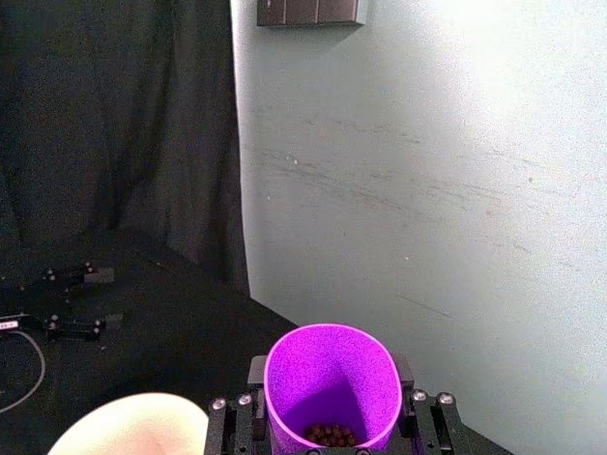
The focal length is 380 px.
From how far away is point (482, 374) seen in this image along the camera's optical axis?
74.0 centimetres

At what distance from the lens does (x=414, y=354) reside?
0.83 m

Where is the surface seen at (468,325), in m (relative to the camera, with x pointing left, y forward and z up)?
(-0.318, 0.732, -0.189)

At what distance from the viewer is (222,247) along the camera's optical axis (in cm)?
100.2

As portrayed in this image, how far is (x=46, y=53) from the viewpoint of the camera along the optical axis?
2.337 feet

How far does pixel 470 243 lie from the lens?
2.271 ft

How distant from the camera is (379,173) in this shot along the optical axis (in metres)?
0.78

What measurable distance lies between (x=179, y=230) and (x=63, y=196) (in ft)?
0.92

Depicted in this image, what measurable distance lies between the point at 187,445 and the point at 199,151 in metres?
0.73

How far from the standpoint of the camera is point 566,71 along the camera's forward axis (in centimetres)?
54.1

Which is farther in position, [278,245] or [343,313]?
[278,245]

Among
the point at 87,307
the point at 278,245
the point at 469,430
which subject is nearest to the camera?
the point at 469,430

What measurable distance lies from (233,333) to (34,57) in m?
0.63

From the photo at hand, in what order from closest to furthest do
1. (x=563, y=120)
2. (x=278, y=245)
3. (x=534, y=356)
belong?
(x=563, y=120)
(x=534, y=356)
(x=278, y=245)

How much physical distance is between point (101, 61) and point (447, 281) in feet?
2.70

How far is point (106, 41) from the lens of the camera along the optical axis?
76.7 cm

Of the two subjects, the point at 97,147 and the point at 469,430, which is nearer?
the point at 469,430

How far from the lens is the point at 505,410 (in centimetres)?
73.0

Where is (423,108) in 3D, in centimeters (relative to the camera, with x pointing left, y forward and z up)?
(-21.7, 68.7, 21.5)

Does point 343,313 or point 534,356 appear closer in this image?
point 534,356

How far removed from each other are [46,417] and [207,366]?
187mm

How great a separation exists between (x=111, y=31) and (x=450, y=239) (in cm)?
78.8

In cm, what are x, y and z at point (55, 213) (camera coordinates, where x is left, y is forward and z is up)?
(53.7, 81.5, 2.9)
